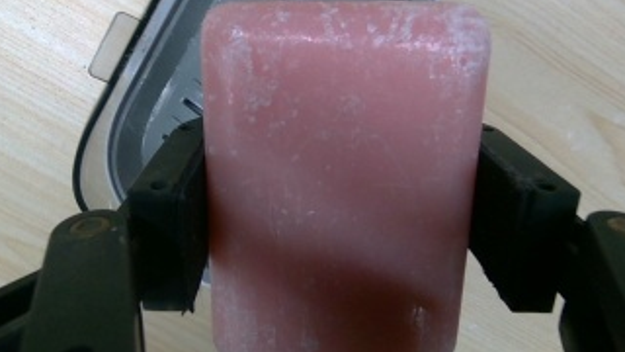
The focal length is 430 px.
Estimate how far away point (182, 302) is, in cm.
7.5
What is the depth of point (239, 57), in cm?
7.2
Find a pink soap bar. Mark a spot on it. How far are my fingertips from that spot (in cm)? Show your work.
Where the fingertips would meet: at (329, 153), depth ~ 11.2 cm
Pink soap bar: at (344, 83), depth ~ 7.2 cm
Forward = object depth - fingertip depth = 7.2 - 11.2 = -4.0 cm
Right of the fingertips ~ -0.1 cm
Down from the fingertips ~ -1.5 cm
Distance = sqrt(forward**2 + right**2 + down**2) = sqrt((-4.0)**2 + (-0.1)**2 + (-1.5)**2) = 4.3 cm
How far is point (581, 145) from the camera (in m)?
0.185
